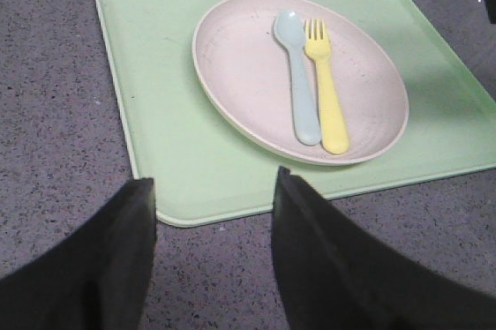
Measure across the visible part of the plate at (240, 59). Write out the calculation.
True size ~ 19.7 cm
Opposite edges: (196, 28), (403, 131)
Size in pixels = sqrt((403 - 196)**2 + (131 - 28)**2) = 231 px
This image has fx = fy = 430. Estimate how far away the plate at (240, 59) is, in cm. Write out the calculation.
Depth = focal length * true size / size in pixels = 430 * 19.7 / 231 = 36.7 cm
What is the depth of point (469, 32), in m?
0.553
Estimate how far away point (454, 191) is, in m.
0.378
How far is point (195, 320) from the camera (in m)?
0.260
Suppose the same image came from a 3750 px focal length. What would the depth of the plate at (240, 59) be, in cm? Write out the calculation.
Depth = focal length * true size / size in pixels = 3750 * 19.7 / 231 = 319.8 cm
